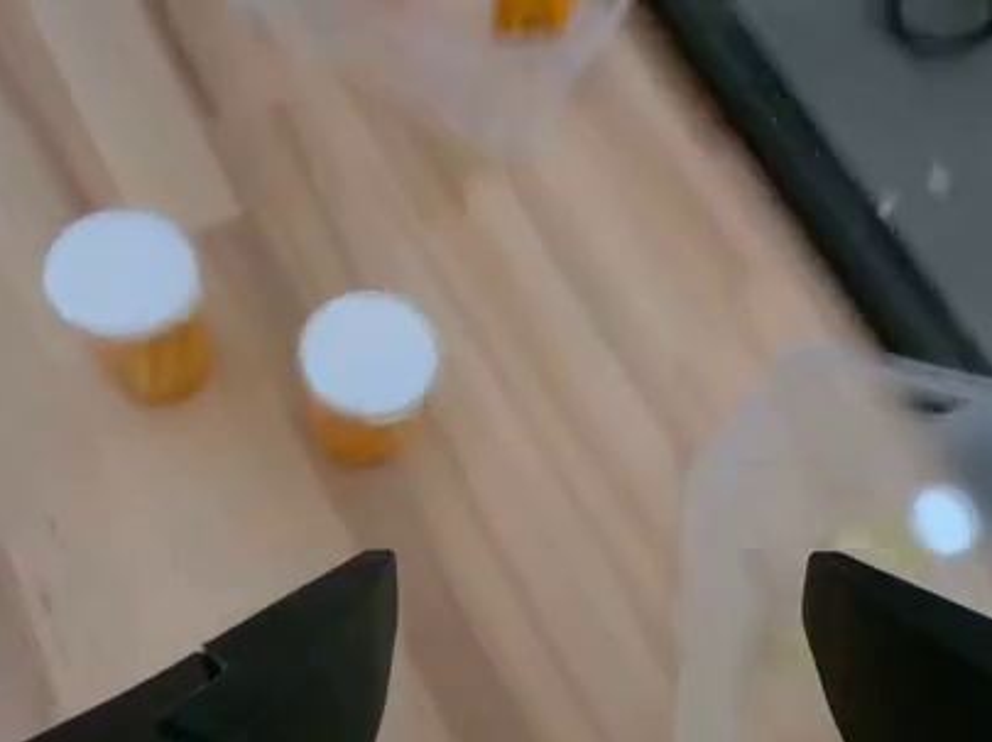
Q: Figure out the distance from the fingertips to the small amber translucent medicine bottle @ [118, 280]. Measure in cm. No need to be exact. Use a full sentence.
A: The gap from the gripper tips to the small amber translucent medicine bottle @ [118, 280] is around 21cm.
